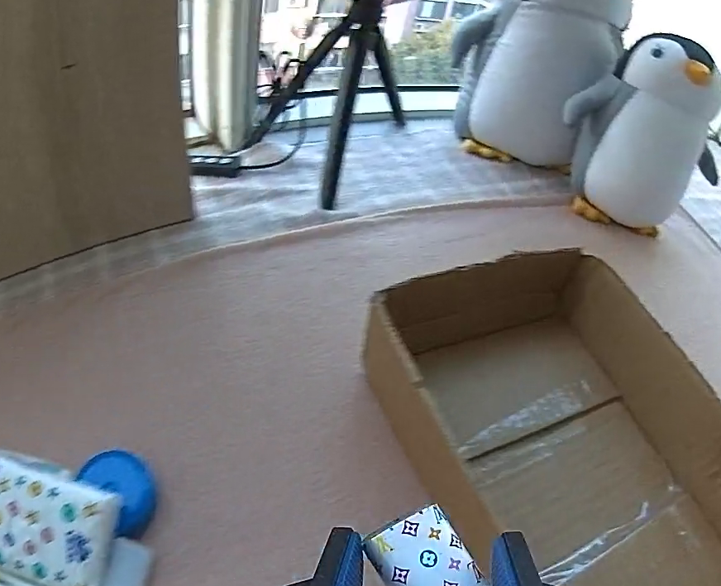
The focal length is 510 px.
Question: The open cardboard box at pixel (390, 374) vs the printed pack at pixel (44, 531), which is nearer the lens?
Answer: printed pack

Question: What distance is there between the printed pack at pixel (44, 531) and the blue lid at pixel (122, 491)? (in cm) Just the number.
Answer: 5.0

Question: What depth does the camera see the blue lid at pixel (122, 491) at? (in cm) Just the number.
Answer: 22.6

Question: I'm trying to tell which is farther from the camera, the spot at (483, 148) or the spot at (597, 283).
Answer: spot at (483, 148)

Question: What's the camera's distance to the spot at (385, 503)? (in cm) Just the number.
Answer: 25.0

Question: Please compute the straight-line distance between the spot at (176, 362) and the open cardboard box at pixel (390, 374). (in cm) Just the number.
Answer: 13.8

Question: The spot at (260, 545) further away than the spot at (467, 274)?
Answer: no

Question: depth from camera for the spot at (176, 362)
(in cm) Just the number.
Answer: 30.3

